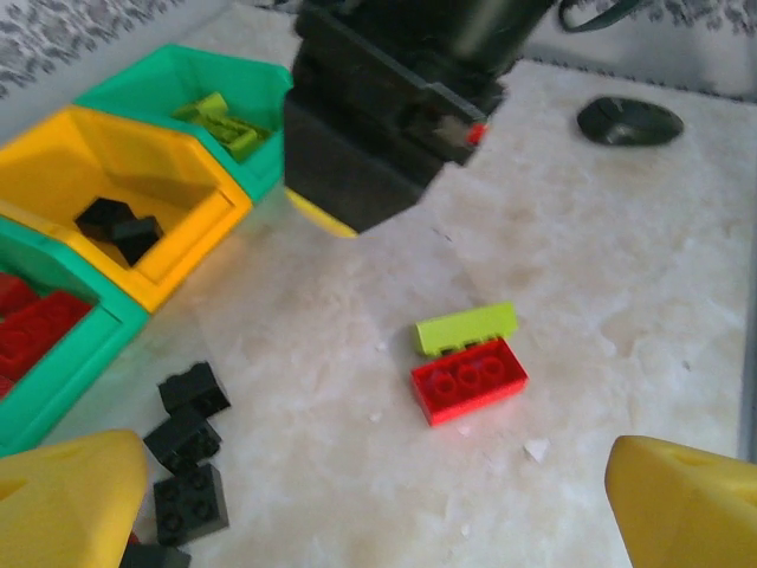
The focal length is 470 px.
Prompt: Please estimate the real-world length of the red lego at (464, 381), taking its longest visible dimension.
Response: 6.6 cm.

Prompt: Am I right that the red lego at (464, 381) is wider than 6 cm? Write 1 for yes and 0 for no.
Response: 0

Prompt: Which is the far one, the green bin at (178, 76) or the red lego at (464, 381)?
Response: The green bin.

